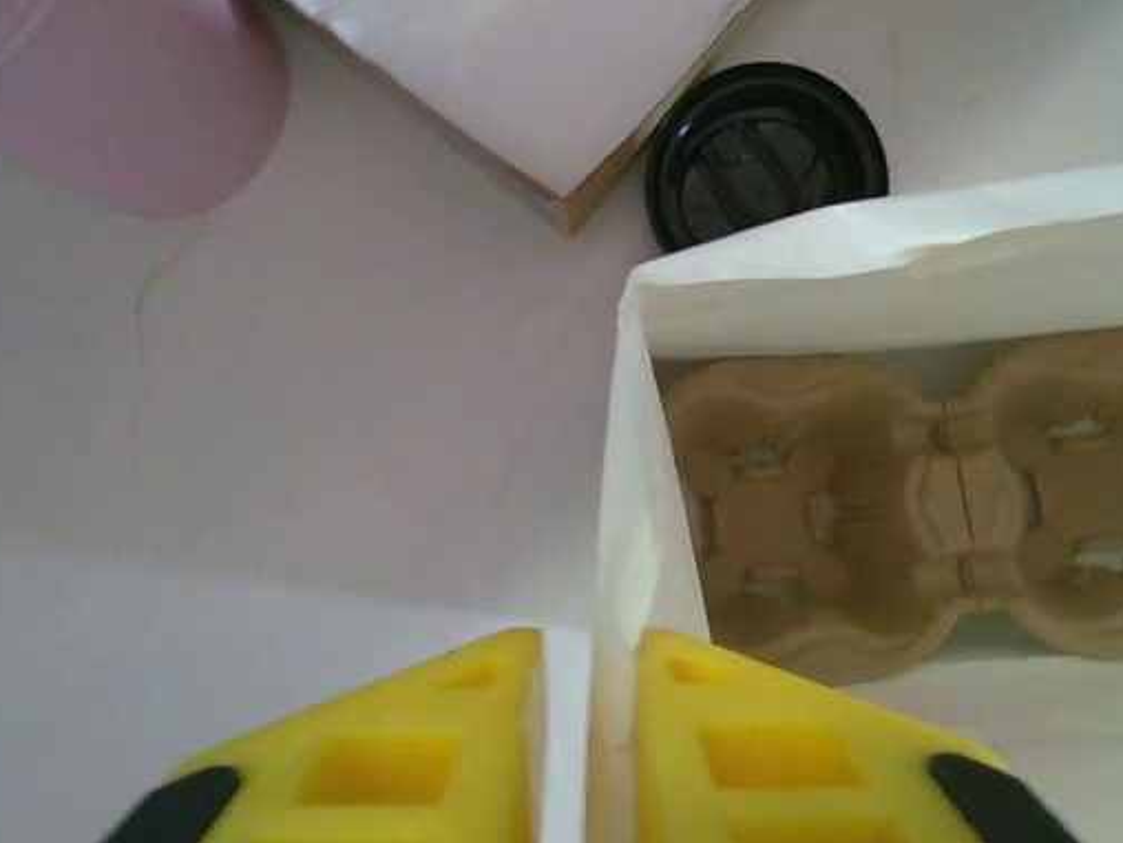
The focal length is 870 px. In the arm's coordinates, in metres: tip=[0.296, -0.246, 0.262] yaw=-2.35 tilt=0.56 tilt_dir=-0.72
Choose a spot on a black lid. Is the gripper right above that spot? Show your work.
Black lid: at (768, 140)
Going straight down, the gripper lands at: (609, 511)
Error right in the image ≈ 0.064 m
Error up in the image ≈ 0.140 m
Image right, in the arm's axes = (cos(yaw), sin(yaw)) = (cos(-2.35), sin(-2.35)) = (-0.703, -0.711)
Image up, in the arm's axes = (-sin(yaw), cos(yaw)) = (0.711, -0.703)
Move = error right × image right + error up × image up = 0.064 × (-0.703, -0.711) + 0.140 × (0.711, -0.703) = (0.055, -0.144) m
Goal = tip + move = (0.296, -0.246) + (0.055, -0.144) = (0.351, -0.390) m
Length of the move = √(0.055² + (-0.144)²) = 0.154 m
Lined up (within 0.02 m)? 0.154 ≥ 0.02, so no
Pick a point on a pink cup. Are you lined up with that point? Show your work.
Pink cup: at (98, 56)
Going straight down, the gripper lands at: (609, 511)
Error right in the image ≈ -0.140 m
Error up in the image ≈ 0.136 m
Image right, in the arm's axes = (cos(yaw), sin(yaw)) = (cos(-2.35), sin(-2.35)) = (-0.703, -0.711)
Image up, in the arm's axes = (-sin(yaw), cos(yaw)) = (0.711, -0.703)
Move = error right × image right + error up × image up = -0.140 × (-0.703, -0.711) + 0.136 × (0.711, -0.703) = (0.195, 0.004) m
Goal = tip + move = (0.296, -0.246) + (0.195, 0.004) = (0.491, -0.242) m
Length of the move = √(0.195² + 0.004²) = 0.195 m
Lined up (within 0.02 m)? 0.195 ≥ 0.02, so no
